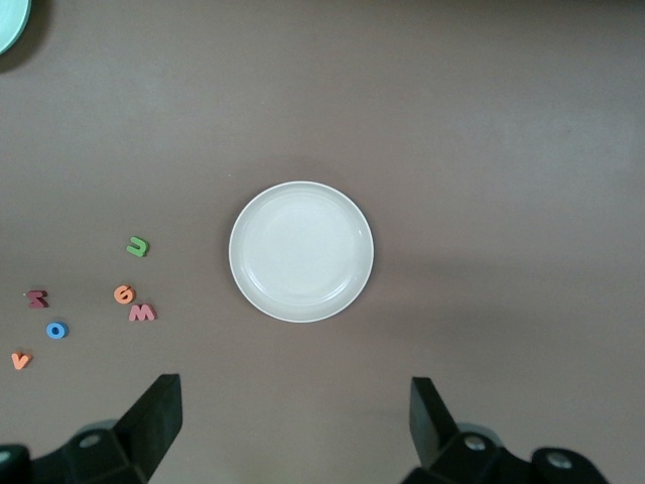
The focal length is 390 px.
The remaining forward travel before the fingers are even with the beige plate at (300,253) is 15.5 in.
